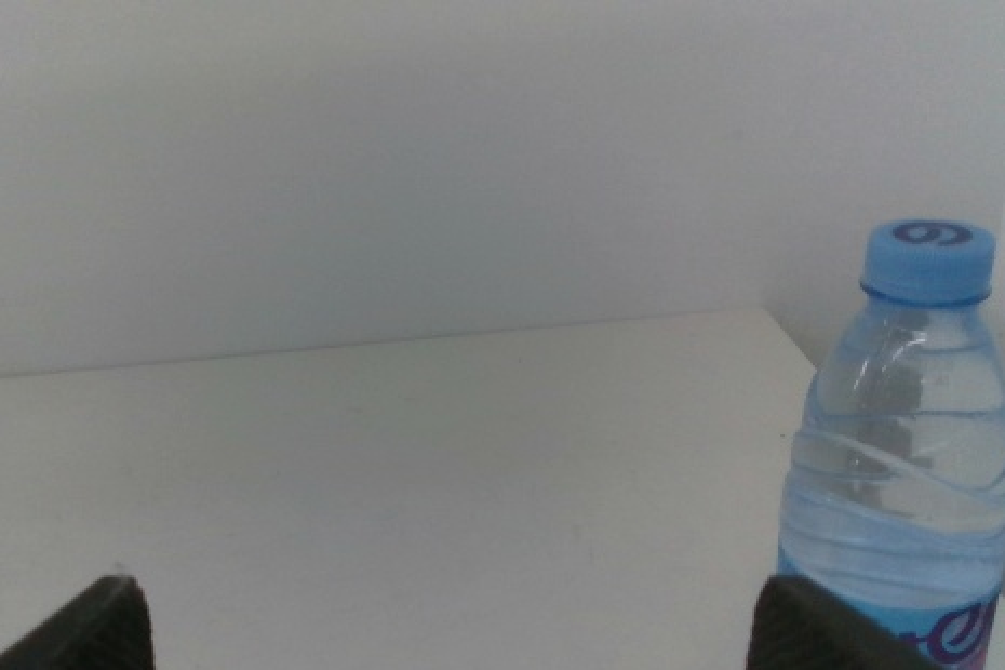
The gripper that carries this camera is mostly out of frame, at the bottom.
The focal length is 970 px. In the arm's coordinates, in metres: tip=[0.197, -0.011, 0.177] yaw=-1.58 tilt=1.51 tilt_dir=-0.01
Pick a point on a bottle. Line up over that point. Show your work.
Bottle: at (904, 444)
Going straight down, the gripper lands: below the image
Offset right in the image ≈ 0.125 m
Offset up in the image ≈ 0.141 m
Image right, in the arm's axes = (cos(yaw), sin(yaw)) = (cos(-1.58), sin(-1.58)) = (-0.009, -1.000)
Image up, in the arm's axes = (-sin(yaw), cos(yaw)) = (1.000, -0.009)
Move = offset right × image right + offset up × image up = 0.125 × (-0.009, -1.000) + 0.141 × (1.000, -0.009) = (0.140, -0.126) m
Target = tip + move = (0.197, -0.011) + (0.140, -0.126) = (0.337, -0.137) m
Length of the move = √(0.140² + (-0.126)²) = 0.188 m
Already lined up (within 0.02 m)? 0.188 ≥ 0.02, so no
